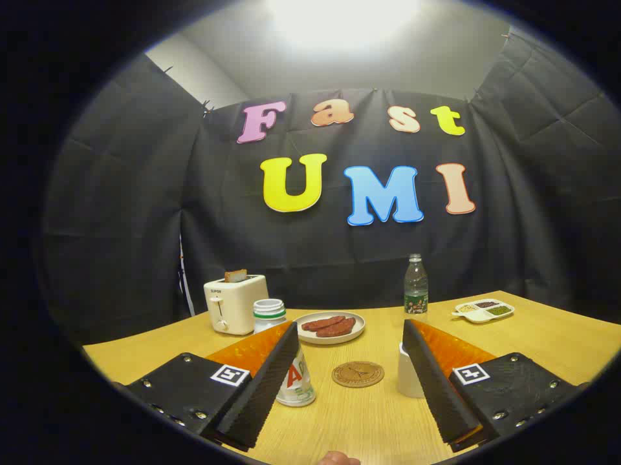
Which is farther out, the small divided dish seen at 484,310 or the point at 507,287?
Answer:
point at 507,287
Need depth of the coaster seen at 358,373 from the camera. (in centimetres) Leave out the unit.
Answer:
25.4
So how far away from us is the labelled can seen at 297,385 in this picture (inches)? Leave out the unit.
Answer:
7.5
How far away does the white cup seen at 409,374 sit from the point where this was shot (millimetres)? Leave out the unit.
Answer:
178
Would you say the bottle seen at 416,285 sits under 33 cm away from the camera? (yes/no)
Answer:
No
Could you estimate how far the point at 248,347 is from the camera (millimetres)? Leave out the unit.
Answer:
100
